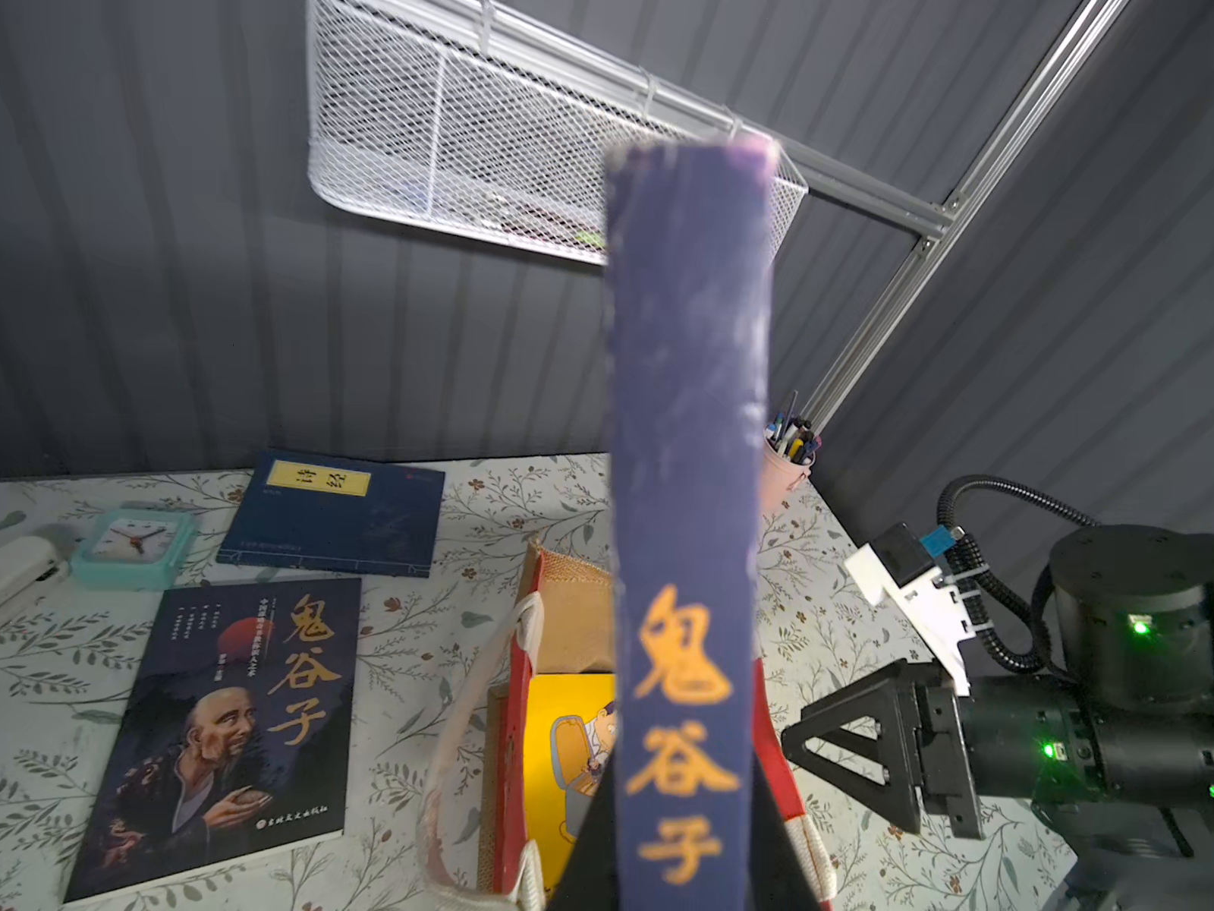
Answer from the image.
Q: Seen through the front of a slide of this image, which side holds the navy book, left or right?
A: left
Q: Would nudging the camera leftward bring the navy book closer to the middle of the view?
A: yes
